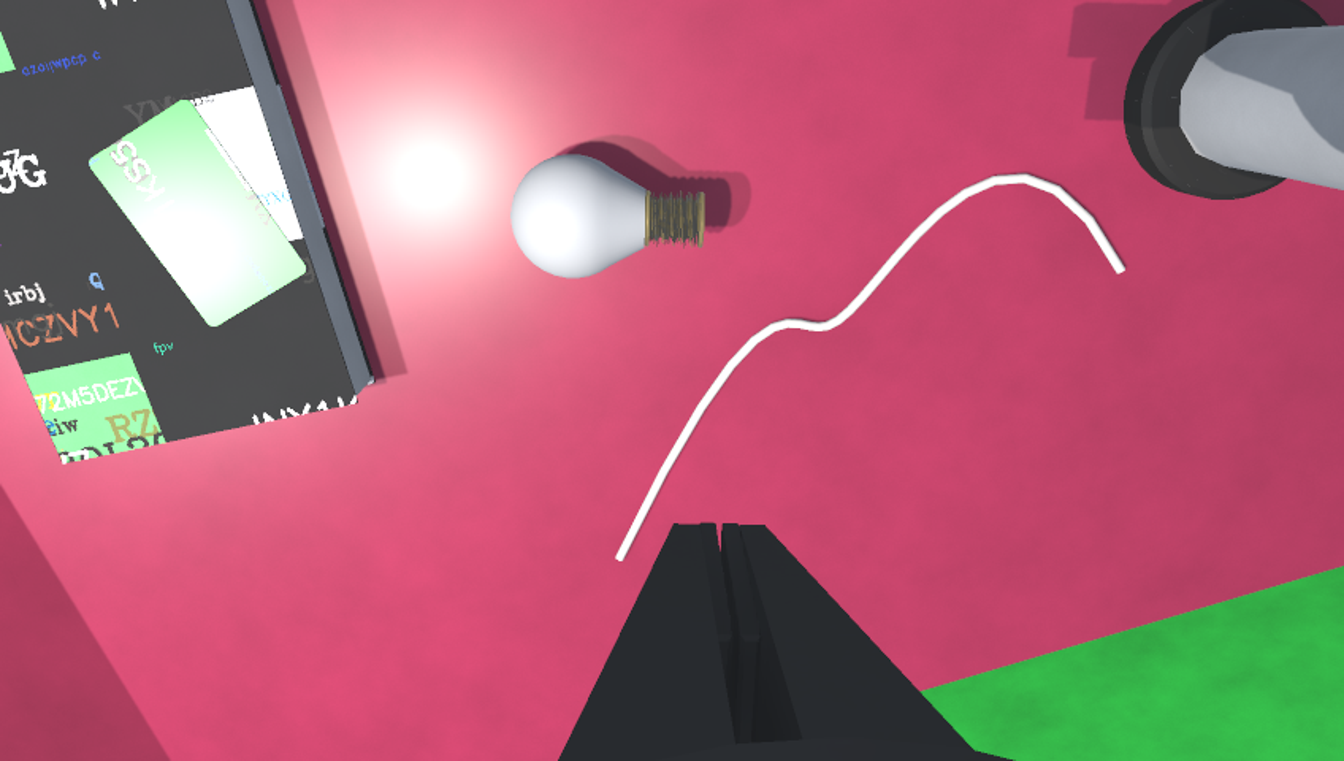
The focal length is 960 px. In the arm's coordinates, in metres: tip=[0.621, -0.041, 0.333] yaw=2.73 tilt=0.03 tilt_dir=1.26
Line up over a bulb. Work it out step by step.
Bulb: at (595, 216)
Going straight down, the gripper lands at: (669, 218)
Gap right in the picture ≈ -0.032 m
Gap up in the picture ≈ 0.003 m
Picture right, in the arm's axes = (cos(yaw), sin(yaw)) = (cos(2.73), sin(2.73)) = (-0.916, 0.400)
Picture up, in the arm's axes = (-sin(yaw), cos(yaw)) = (-0.400, -0.916)
Move = gap right × picture right + gap up × picture up = -0.032 × (-0.916, 0.400) + 0.003 × (-0.400, -0.916) = (0.028, -0.016) m
New position = tip + move = (0.621, -0.041) + (0.028, -0.016) = (0.649, -0.057) m
Distance to move = √(0.028² + (-0.016)²) = 0.032 m
Lined up to begin with (within 0.02 m)? 0.032 ≥ 0.02, so no
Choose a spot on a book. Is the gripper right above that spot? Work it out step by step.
Book: at (97, 270)
Going straight down, the gripper lands at: (669, 218)
Gap right in the picture ≈ -0.254 m
Gap up in the picture ≈ -0.030 m
Picture right, in the arm's axes = (cos(yaw), sin(yaw)) = (cos(2.73), sin(2.73)) = (-0.916, 0.400)
Picture up, in the arm's axes = (-sin(yaw), cos(yaw)) = (-0.400, -0.916)
Move = gap right × picture right + gap up × picture up = -0.254 × (-0.916, 0.400) + (-0.030) × (-0.400, -0.916) = (0.245, -0.074) m
New position = tip + move = (0.621, -0.041) + (0.245, -0.074) = (0.866, -0.115) m
Distance to move = √(0.245² + (-0.074)²) = 0.256 m
Lined up (within 0.02 m)? 0.256 ≥ 0.02, so no
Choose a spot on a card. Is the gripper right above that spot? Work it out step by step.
Card: at (197, 213)
Going straight down, the gripper lands at: (669, 218)
Gap right in the picture ≈ -0.207 m
Gap up in the picture ≈ -0.003 m
Picture right, in the arm's axes = (cos(yaw), sin(yaw)) = (cos(2.73), sin(2.73)) = (-0.916, 0.400)
Picture up, in the arm's axes = (-sin(yaw), cos(yaw)) = (-0.400, -0.916)
Move = gap right × picture right + gap up × picture up = -0.207 × (-0.916, 0.400) + (-0.003) × (-0.400, -0.916) = (0.191, -0.080) m
New position = tip + move = (0.621, -0.041) + (0.191, -0.080) = (0.812, -0.121) m
Distance to move = √(0.191² + (-0.080)²) = 0.207 m
Lined up (within 0.02 m)? 0.207 ≥ 0.02, so no
